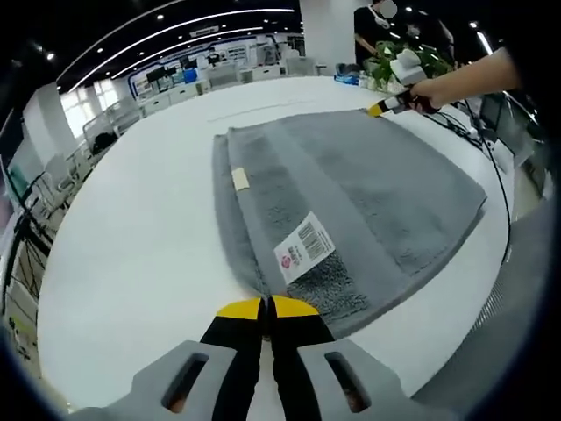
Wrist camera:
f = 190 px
Is the white table at (140, 219) nearer than 8 cm to the camera or not?
no
In terms of distance from the camera, does the small tag at (240, 179) exceed the grey towel at (351, 189)?
yes
Which of the spot at pixel (374, 301) and the spot at pixel (174, 184) is the camera farther from?
That's the spot at pixel (174, 184).
If I'm looking through this camera, how far away is the spot at pixel (197, 254), in cm?
I'd say 15.8 cm.
